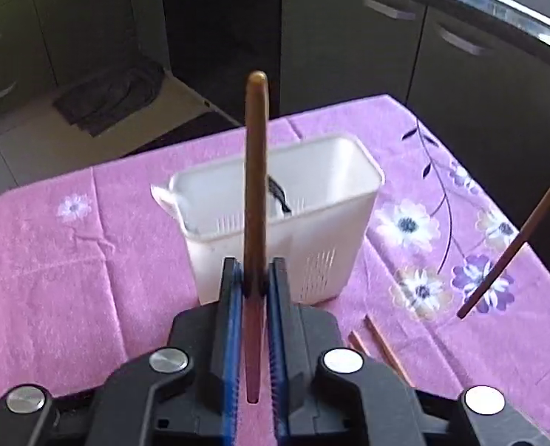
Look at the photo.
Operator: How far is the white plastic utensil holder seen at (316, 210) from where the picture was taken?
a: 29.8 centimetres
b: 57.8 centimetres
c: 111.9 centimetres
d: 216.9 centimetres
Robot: a
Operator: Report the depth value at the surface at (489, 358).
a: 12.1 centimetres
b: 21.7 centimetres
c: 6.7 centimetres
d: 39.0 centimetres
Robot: d
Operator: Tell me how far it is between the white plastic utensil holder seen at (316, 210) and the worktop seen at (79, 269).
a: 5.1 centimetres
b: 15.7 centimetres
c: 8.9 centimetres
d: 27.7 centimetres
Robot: d
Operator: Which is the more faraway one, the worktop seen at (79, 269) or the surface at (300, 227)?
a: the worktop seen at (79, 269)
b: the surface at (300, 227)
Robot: a
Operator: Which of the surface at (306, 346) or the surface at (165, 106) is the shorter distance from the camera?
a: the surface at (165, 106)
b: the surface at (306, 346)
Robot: b
